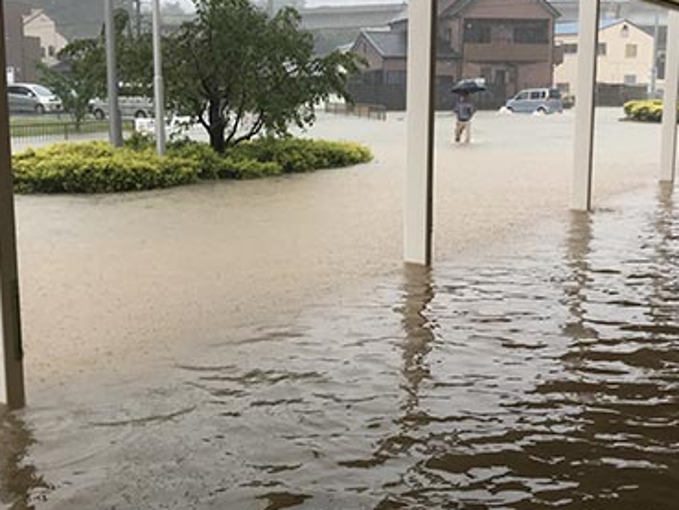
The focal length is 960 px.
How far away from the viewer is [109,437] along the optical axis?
4.27 m

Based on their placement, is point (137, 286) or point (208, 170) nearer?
point (137, 286)

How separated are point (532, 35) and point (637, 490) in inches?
1883

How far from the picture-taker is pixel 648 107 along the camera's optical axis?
37048 millimetres

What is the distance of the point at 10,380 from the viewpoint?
15.3 ft

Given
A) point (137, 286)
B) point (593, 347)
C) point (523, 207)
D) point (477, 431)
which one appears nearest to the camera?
point (477, 431)

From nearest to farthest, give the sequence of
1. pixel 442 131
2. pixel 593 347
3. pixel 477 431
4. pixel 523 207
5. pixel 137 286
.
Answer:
1. pixel 477 431
2. pixel 593 347
3. pixel 137 286
4. pixel 523 207
5. pixel 442 131

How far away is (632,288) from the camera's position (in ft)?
25.0

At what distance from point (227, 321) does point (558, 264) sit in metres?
3.49

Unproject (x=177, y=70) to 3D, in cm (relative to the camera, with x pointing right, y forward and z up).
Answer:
(-293, 1731, 332)

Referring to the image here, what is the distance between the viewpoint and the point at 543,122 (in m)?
36.8

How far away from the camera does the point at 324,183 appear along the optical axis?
16.8 m

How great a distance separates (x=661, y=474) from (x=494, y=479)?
2.19 feet

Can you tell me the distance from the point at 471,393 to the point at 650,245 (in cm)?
548

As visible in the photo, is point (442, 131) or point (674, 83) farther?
point (442, 131)

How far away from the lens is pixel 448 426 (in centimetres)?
440

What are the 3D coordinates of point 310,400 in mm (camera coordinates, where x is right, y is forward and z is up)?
(-148, 4784, -728)

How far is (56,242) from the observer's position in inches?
402

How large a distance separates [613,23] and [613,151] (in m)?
40.6

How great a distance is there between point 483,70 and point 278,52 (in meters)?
32.6

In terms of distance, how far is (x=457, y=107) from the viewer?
2657 cm

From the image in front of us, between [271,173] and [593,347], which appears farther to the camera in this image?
[271,173]

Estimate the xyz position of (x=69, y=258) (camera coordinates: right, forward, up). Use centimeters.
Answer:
(-262, 920, -3)
